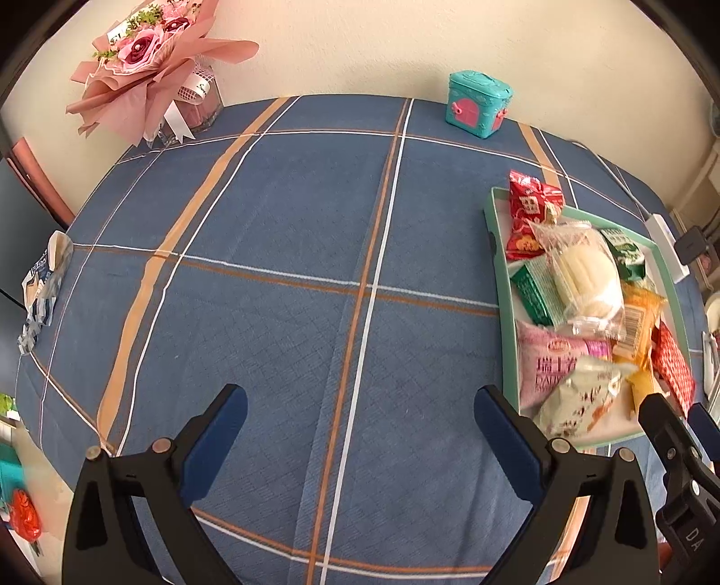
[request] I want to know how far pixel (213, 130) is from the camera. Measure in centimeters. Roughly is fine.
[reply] 36 centimeters
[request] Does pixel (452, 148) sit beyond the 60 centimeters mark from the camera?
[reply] no
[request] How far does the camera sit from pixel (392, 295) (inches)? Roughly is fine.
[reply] 8 inches
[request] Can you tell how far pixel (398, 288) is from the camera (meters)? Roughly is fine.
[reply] 0.22 meters
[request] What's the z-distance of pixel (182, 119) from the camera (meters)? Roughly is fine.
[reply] 0.30 meters
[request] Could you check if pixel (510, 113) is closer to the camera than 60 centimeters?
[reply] yes
